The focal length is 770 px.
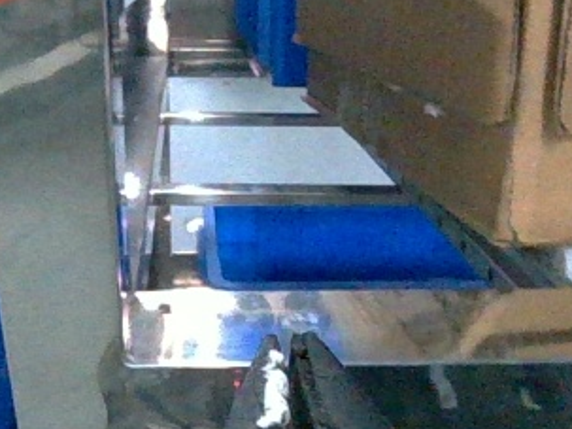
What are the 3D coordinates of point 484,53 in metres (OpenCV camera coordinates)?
(0.072, -0.059, 0.285)

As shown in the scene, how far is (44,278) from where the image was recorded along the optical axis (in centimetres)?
21.3

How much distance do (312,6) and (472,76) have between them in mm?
228

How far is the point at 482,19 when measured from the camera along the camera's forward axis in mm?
282

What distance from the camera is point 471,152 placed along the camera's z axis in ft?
1.038

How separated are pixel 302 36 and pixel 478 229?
261mm

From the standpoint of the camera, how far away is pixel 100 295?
21.8cm

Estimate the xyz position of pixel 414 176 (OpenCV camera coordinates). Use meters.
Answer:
(0.062, -0.019, 0.381)

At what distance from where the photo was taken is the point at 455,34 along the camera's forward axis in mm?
304

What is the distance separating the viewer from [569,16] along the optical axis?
0.851 ft

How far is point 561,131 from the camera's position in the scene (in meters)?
0.279

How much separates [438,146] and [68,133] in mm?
197

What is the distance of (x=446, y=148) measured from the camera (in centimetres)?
33.9

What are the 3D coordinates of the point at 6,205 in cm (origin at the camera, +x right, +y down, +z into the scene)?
(-7.6, -0.3, 20.1)

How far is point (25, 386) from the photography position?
23.3 cm
